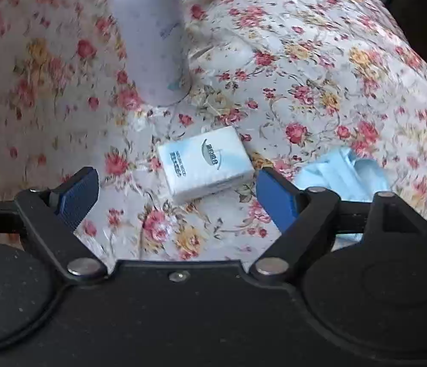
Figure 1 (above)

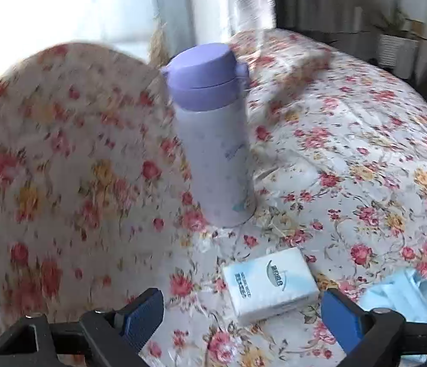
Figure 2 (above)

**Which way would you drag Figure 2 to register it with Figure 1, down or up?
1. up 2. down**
1

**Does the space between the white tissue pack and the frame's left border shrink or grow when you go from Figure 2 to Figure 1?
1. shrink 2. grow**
1

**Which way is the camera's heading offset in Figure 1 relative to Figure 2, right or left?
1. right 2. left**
1

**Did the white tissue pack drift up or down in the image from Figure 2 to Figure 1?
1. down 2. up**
2

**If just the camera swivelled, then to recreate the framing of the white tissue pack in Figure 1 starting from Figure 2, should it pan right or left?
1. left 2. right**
2

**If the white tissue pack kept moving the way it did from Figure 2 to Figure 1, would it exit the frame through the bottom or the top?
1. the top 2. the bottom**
1

